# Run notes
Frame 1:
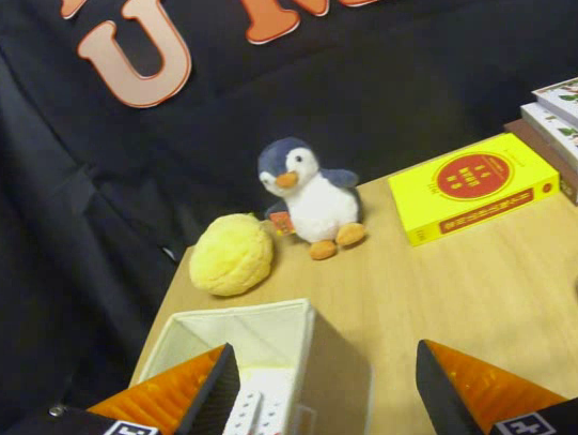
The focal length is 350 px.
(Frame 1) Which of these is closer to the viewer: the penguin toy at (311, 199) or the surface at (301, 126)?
The penguin toy at (311, 199) is the nearer one.
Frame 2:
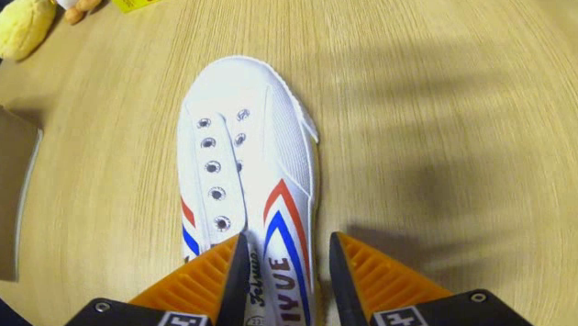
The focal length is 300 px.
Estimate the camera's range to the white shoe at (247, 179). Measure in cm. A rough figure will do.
It's about 17 centimetres away.
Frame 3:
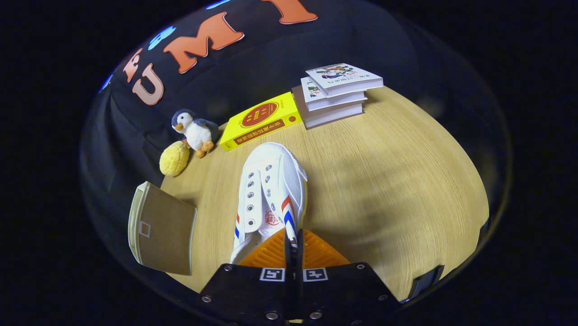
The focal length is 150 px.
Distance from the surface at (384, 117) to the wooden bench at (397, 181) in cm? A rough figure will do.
Looks like 20 centimetres.
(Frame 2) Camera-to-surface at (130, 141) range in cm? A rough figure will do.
Roughly 26 centimetres from the viewpoint.
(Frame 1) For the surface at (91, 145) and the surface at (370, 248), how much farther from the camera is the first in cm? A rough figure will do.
Around 32 centimetres deeper.
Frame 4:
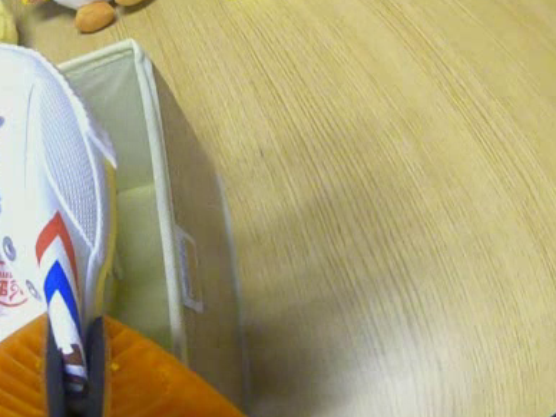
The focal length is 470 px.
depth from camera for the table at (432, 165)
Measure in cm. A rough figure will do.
About 36 centimetres from the camera.
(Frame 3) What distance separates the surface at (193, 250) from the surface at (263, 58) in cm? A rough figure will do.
Roughly 79 centimetres.
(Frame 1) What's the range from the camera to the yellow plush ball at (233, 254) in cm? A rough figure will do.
Somewhere near 58 centimetres.
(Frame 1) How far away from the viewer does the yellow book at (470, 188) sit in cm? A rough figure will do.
Maybe 50 centimetres.
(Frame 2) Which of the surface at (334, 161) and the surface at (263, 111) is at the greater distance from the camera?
I'd go with the surface at (334, 161).
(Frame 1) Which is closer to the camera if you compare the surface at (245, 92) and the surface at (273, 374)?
Closer: the surface at (273, 374)
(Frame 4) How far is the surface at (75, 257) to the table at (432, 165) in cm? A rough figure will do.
It comes to 30 centimetres.
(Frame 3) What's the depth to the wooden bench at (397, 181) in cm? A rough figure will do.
Close to 20 centimetres.
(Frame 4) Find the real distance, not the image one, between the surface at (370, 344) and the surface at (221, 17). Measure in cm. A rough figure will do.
Roughly 38 centimetres in a straight line.
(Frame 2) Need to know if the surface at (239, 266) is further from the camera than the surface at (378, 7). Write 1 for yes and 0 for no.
0
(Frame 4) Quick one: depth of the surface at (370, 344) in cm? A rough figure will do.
The camera is 31 centimetres from the surface at (370, 344).
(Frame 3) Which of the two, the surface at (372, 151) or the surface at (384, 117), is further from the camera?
Probably the surface at (384, 117).
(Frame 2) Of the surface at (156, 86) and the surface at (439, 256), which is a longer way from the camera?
The surface at (156, 86) is deeper.
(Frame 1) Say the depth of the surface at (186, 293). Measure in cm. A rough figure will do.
Roughly 71 centimetres.
